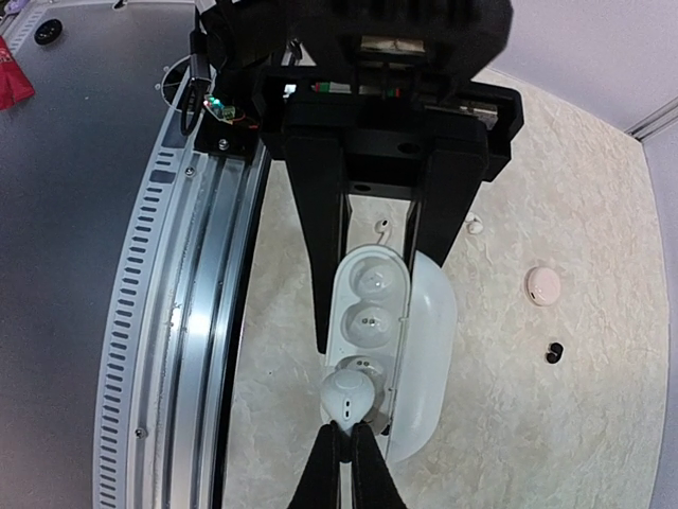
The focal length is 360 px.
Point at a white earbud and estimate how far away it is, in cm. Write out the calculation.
Location: (346, 392)
Edge pixels: (328, 414), (367, 375)
Size in the image = √((367 − 328)² + (414 − 375)²) = 55 px
Real size ≈ 1.5 cm
Distance = focal length × real size / size in the image = 360 × 1.5 / 55 = 9.8 cm
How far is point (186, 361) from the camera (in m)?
0.32
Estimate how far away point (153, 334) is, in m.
0.32
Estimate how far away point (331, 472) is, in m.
0.07
